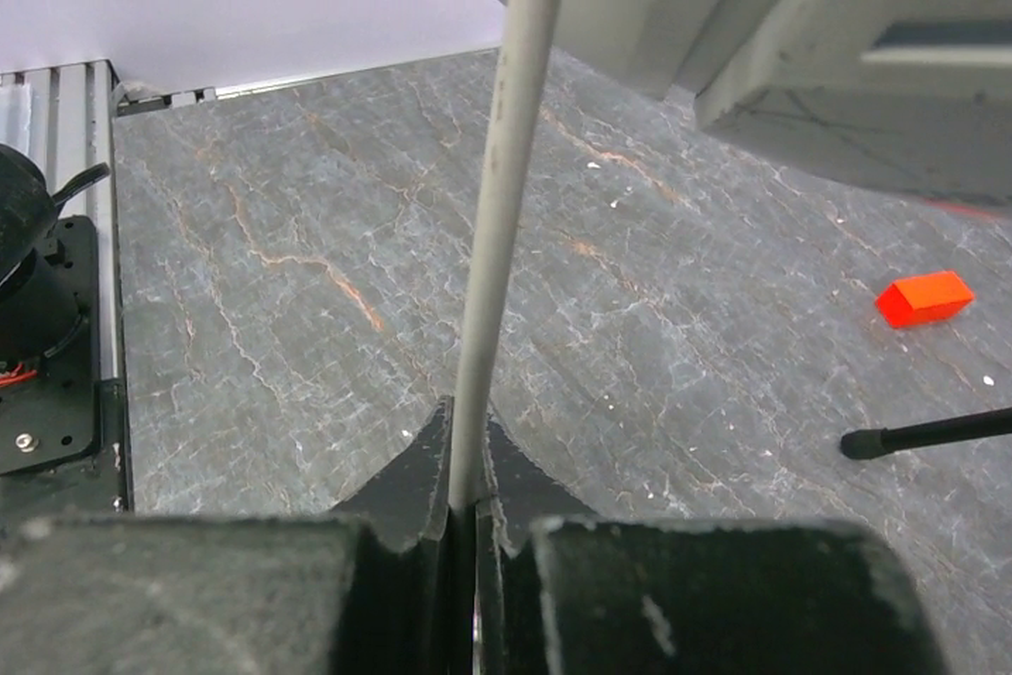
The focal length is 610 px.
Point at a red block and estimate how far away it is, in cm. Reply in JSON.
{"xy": [920, 300], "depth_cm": 42.3}
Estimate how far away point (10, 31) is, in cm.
53.3
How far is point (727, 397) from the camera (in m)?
0.40
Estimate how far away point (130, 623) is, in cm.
3.1
